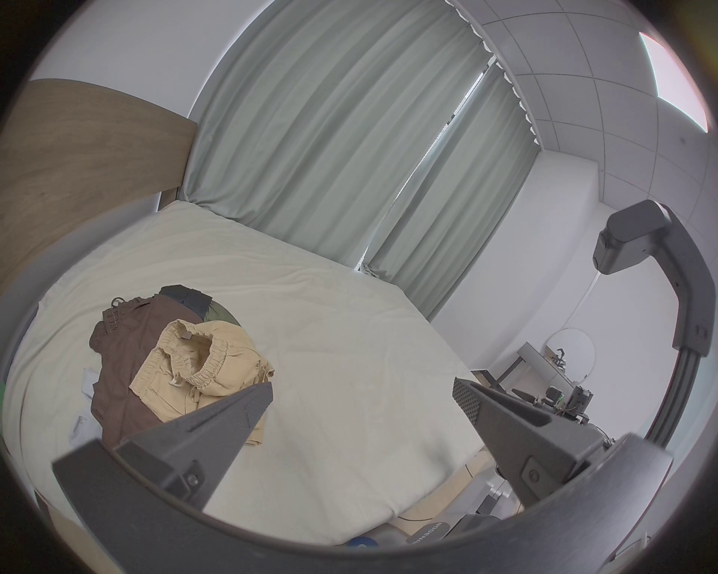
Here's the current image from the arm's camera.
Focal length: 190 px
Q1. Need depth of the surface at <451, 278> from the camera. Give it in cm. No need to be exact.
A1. It's roughly 216 cm from the lens.

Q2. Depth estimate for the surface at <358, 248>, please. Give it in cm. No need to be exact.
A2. Close to 158 cm.

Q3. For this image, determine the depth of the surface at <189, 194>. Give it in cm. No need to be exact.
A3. 88 cm from the camera.

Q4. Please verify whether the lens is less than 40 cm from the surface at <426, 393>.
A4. no

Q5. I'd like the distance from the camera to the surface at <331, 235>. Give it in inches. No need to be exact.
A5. Depth: 57 in.

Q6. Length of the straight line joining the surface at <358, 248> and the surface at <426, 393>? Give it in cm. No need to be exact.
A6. I'd say 119 cm.

